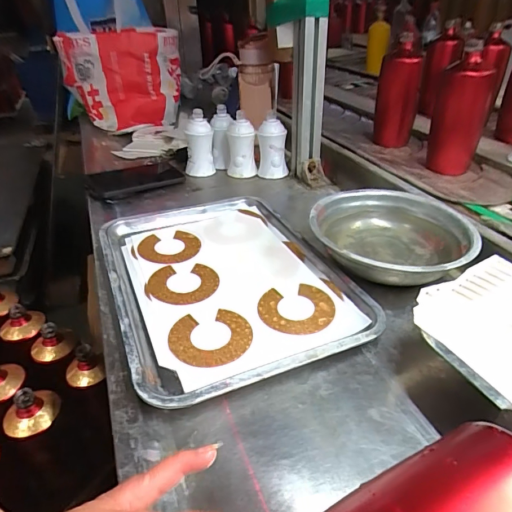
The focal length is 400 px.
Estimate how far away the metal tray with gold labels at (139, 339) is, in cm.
48.3
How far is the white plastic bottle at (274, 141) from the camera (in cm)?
75.4
